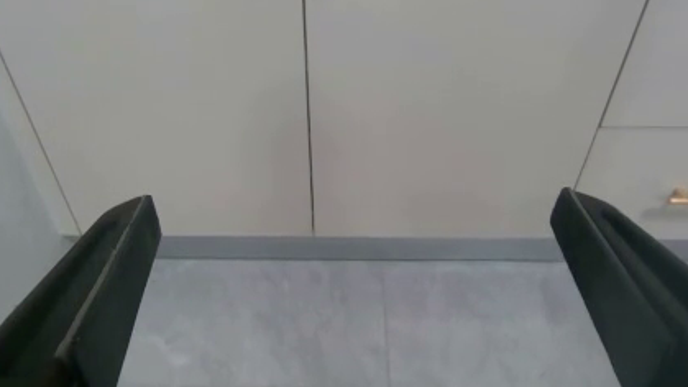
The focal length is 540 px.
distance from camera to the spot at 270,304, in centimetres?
92.4
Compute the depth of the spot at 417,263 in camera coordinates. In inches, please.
39.6
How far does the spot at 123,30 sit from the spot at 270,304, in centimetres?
49.9
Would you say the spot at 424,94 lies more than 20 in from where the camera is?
yes
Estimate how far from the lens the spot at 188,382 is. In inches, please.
31.3
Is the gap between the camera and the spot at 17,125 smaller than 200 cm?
yes
